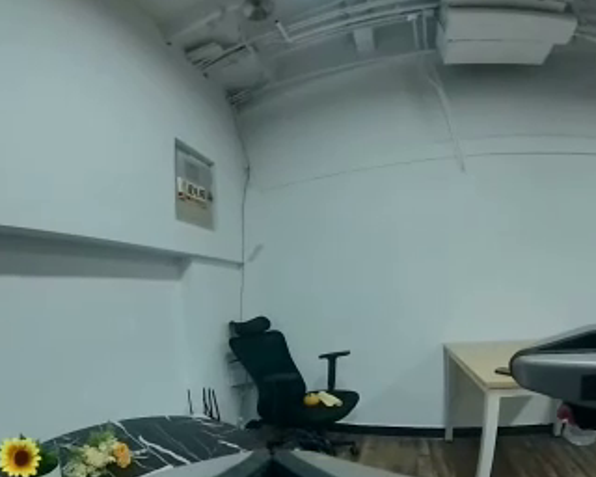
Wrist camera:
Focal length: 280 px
Measured in 3D, the distance from the point at (x=405, y=369) to the point at (x=315, y=136) is 6ft.
Seen from the camera, the point at (x=425, y=425) lies at a depth of 6ft.
The range from the camera to the point at (x=405, y=369) is 6ft.
The actual distance between the point at (x=431, y=196) and the point at (x=231, y=271) is close to 5ft.
The distance between the camera and the point at (x=133, y=392) comes out to 4ft.
The camera is separated from the point at (x=315, y=136) by 8ft.
The point at (x=231, y=271) appears at a camera distance of 7ft.
